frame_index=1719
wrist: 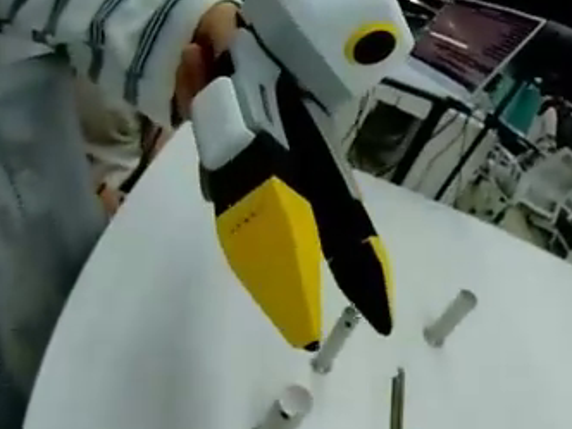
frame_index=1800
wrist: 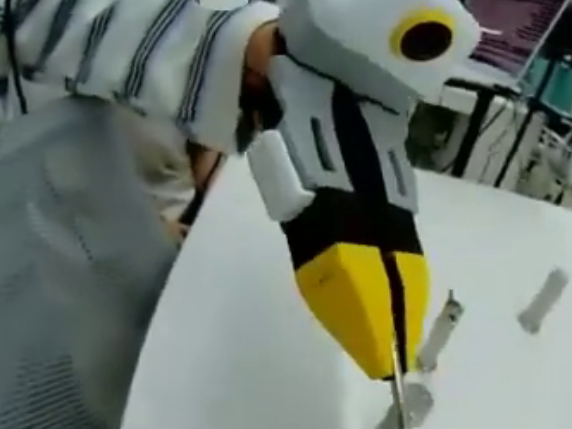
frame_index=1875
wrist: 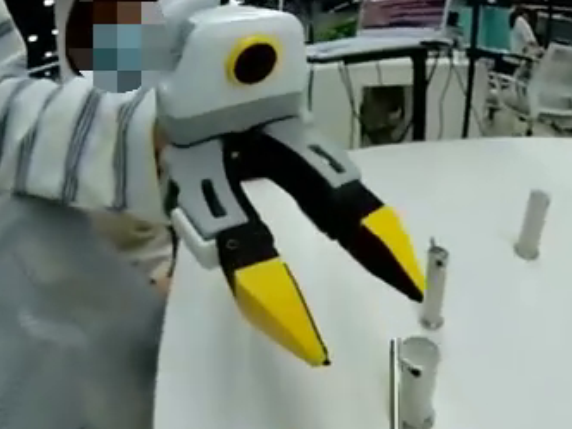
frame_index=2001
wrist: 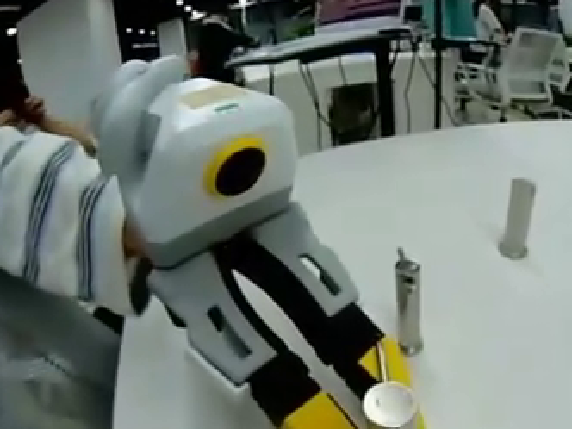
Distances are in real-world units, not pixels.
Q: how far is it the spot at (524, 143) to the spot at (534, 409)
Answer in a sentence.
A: The spot at (534, 409) lies at a distance from the spot at (524, 143) of about 18.6 inches.
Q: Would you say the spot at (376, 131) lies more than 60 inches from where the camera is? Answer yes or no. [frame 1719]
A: yes
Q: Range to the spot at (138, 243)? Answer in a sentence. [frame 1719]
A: The depth of the spot at (138, 243) is 12.5 inches.
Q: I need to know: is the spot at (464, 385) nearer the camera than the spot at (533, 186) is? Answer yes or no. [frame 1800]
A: yes
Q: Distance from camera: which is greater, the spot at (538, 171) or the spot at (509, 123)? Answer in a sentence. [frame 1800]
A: Comparing how far the spot at (538, 171) and the spot at (509, 123) are from the camera, the farther is the spot at (538, 171).
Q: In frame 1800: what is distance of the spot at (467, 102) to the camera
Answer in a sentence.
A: Looking through the camera, the spot at (467, 102) is about 71.5 inches away.
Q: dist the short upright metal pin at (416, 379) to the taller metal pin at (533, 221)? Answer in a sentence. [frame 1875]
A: The distance from the short upright metal pin at (416, 379) to the taller metal pin at (533, 221) is 8.3 inches.
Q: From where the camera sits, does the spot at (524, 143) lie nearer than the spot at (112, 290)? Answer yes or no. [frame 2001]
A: no
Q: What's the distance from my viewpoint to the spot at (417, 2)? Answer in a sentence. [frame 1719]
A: The camera is separated from the spot at (417, 2) by 191.1 inches.
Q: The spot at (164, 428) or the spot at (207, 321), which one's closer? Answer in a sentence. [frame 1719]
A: The spot at (207, 321) and the spot at (164, 428) differ in depth, and the closer of them is the spot at (164, 428).
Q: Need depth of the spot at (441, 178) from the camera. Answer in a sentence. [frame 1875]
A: Along the camera's viewing axis, the spot at (441, 178) is 17.7 inches out.
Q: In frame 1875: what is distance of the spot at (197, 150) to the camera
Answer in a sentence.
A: The spot at (197, 150) has a depth from the camera of 7.3 inches.
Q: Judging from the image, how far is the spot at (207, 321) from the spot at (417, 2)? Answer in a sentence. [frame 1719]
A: A straight line from the spot at (207, 321) to the spot at (417, 2) would be 239.1 inches long.
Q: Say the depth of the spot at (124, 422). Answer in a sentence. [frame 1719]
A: The camera sees the spot at (124, 422) at a depth of 7.3 inches.
